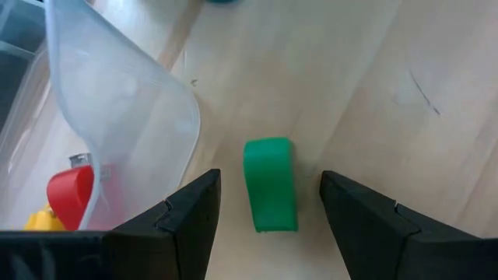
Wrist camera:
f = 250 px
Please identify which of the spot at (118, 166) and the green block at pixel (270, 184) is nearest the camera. The green block at pixel (270, 184)
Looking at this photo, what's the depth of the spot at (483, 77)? About 8.9 centimetres
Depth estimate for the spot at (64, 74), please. About 13.2 centimetres
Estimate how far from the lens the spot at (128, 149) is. About 12.0 centimetres
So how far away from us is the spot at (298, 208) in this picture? About 10.2 centimetres
